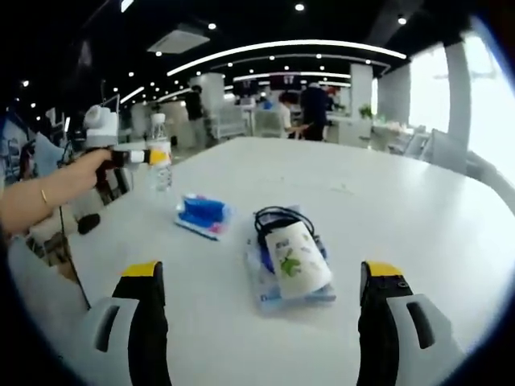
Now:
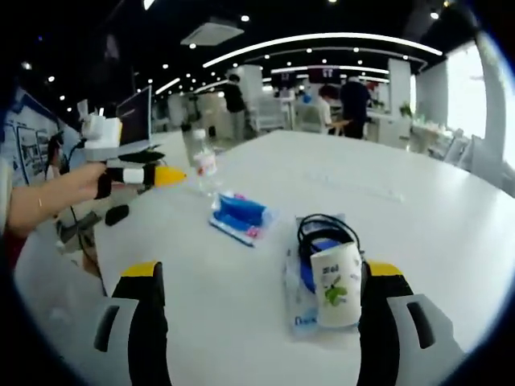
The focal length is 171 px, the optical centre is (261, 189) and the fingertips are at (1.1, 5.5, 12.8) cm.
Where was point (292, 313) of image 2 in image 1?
[257, 292]
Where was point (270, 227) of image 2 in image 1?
[231, 221]
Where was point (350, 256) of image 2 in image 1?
[299, 233]
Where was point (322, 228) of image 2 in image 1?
[278, 219]
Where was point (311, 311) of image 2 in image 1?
[275, 289]
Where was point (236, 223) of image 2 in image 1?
[199, 221]
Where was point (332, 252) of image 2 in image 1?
[282, 230]
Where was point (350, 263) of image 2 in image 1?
[299, 238]
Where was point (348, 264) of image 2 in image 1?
[297, 239]
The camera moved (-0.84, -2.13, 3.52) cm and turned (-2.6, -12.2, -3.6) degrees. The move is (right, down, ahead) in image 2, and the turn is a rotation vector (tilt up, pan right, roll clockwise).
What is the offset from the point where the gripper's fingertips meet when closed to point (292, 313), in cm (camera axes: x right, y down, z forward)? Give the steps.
In image 1: (257, 292)
Lens distortion: too large to triangulate
Depth: about 17.0 cm
Right of the camera: about 3.9 cm
Down from the camera: about 15.5 cm
Offset = (right, down, depth) - fingertips = (3.9, 15.5, 17.0) - (1.1, 5.5, 12.8) = (2.8, 10.0, 4.2) cm
If I closed now, would that point be between the fingertips? no
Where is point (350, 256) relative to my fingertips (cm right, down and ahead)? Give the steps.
In image 1: (299, 233)
Lens distortion: too large to triangulate
Depth: about 14.1 cm
Right of the camera: about 8.7 cm
Down from the camera: about 6.6 cm
Offset = (right, down, depth) - fingertips = (8.7, 6.6, 14.1) - (1.1, 5.5, 12.8) = (7.6, 1.1, 1.3) cm
If I closed now, would that point be between the fingertips? no
